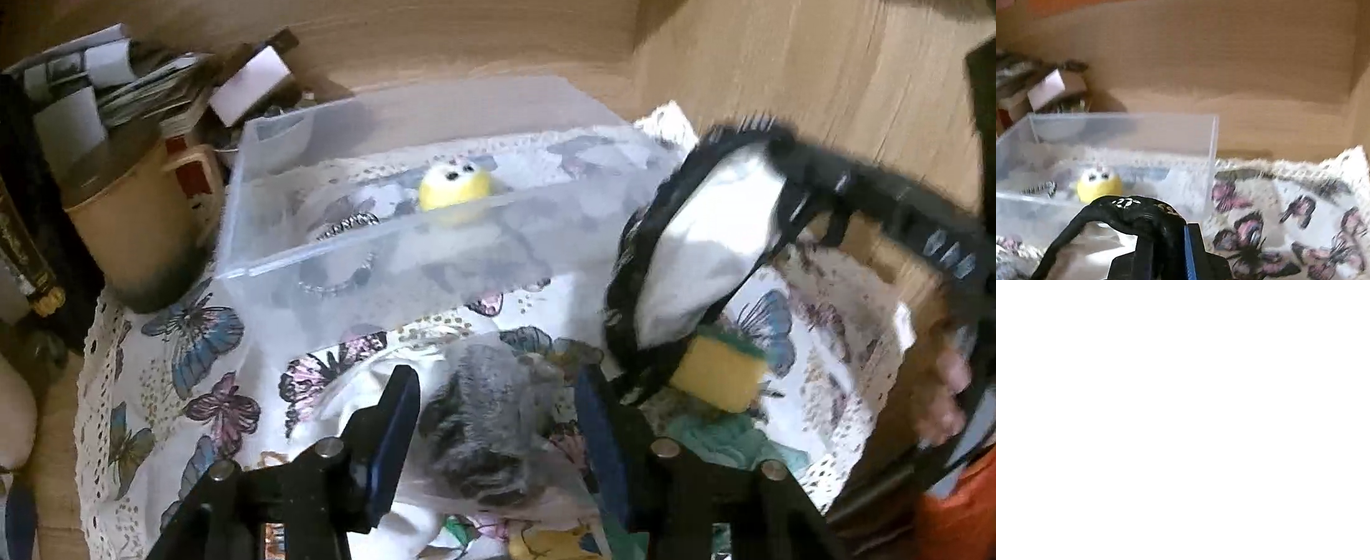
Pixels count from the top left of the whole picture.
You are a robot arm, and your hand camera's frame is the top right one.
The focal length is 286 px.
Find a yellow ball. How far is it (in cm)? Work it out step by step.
Location: (1100, 184)
Opposite edges: (1075, 189), (1119, 177)
Size in the image = sqrt((1119 - 1075)^2 + (189 - 177)^2) = 46 px
True size ≈ 4.8 cm
Depth = focal length * true size / size in the image = 286 * 4.8 / 46 = 29.8 cm
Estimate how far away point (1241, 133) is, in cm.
44.6
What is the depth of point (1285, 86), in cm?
38.8
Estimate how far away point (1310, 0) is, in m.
0.308
